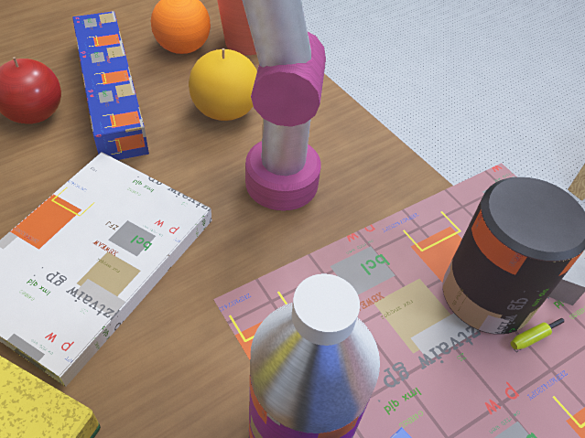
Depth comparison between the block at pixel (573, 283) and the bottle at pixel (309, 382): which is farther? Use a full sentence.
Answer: Given the block at pixel (573, 283) and the bottle at pixel (309, 382), the farther one from the lens is the block.
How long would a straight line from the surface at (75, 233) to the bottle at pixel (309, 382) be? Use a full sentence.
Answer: The distance of the surface at (75, 233) from the bottle at pixel (309, 382) is about 284 millimeters.
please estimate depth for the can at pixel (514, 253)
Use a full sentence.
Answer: In camera coordinates, the can at pixel (514, 253) has a depth of 387 millimeters.
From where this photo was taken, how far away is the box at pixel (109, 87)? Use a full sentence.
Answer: The box at pixel (109, 87) lies at roughly 568 millimeters from the camera.
